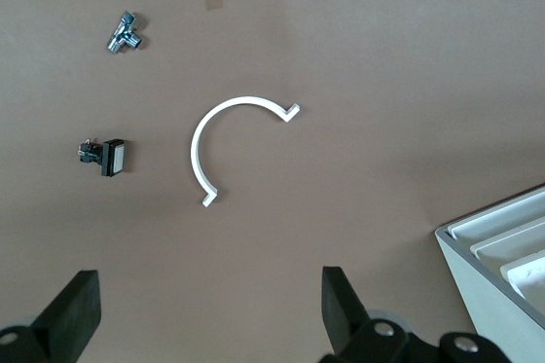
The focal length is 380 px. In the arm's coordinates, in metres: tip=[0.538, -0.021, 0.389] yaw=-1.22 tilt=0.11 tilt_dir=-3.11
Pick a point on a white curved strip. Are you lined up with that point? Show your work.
White curved strip: pixel (286, 115)
Where the gripper would land: (238, 124)
Offset right in the picture ≈ 0.068 m
Offset up in the picture ≈ 0.014 m
Picture right, in the arm's axes = (cos(yaw), sin(yaw)) = (cos(-1.22), sin(-1.22)) = (0.344, -0.939)
Picture up, in the arm's axes = (-sin(yaw), cos(yaw)) = (0.939, 0.344)
Move = offset right × picture right + offset up × picture up = 0.068 × (0.344, -0.939) + 0.014 × (0.939, 0.344) = (0.037, -0.059) m
Goal = tip + move = (0.538, -0.021) + (0.037, -0.059) = (0.575, -0.080) m
Distance to move = √(0.037² + (-0.059)²) = 0.070 m
Lined up (within 0.02 m)? 0.070 ≥ 0.02, so no
